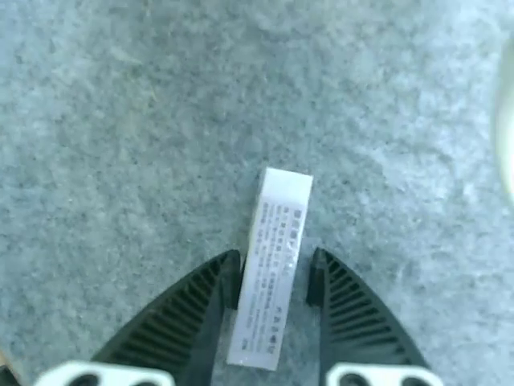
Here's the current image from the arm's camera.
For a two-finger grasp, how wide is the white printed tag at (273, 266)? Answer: ~0.6in.
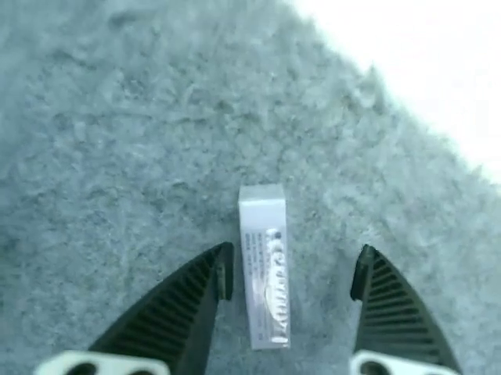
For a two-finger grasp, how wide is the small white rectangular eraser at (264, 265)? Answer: ~0.6in.
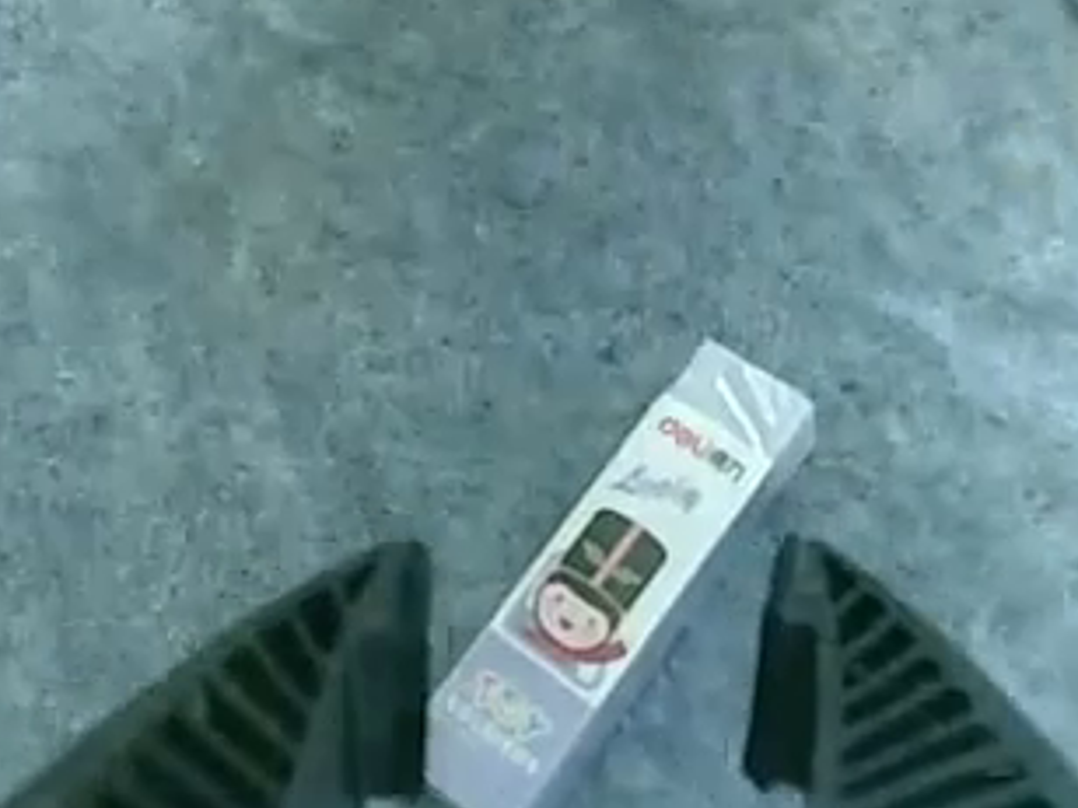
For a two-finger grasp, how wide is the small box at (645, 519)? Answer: ~0.7in.
